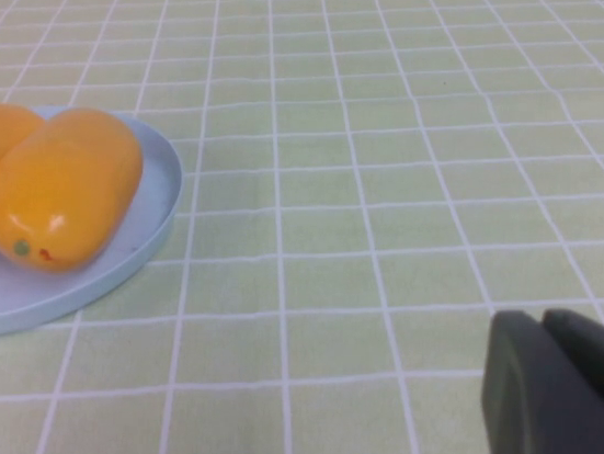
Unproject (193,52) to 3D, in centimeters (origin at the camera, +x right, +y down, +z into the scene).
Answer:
(-8.7, -14.0, 53.4)

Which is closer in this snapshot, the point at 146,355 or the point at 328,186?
the point at 146,355

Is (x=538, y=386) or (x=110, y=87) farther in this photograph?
(x=110, y=87)

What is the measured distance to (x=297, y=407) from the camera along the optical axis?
27.6cm

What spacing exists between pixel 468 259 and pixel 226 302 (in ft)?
0.41

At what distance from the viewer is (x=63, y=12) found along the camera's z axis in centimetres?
59.7

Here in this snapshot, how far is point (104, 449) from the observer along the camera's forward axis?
26.0 cm

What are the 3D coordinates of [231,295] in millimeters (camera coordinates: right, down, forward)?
(-34, 34, 325)

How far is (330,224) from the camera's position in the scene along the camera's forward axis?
14.45 inches

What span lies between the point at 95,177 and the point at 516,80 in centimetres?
31.8

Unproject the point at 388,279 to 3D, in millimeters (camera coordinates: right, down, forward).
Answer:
(43, 26, 334)

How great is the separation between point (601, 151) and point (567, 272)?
121 mm

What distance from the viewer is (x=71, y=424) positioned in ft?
0.88

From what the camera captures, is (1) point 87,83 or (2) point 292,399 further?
(1) point 87,83

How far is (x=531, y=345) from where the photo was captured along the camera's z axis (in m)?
0.10

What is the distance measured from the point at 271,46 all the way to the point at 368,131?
147 mm

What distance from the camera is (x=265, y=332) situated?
0.31 meters

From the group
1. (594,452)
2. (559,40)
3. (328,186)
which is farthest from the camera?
(559,40)

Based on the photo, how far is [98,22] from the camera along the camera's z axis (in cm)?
58.0

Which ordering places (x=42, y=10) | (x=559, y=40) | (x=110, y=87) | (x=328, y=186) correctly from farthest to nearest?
(x=42, y=10) > (x=559, y=40) > (x=110, y=87) > (x=328, y=186)

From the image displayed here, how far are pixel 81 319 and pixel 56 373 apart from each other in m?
0.03

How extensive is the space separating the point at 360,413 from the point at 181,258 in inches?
5.06

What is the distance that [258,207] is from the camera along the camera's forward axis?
37.9 centimetres
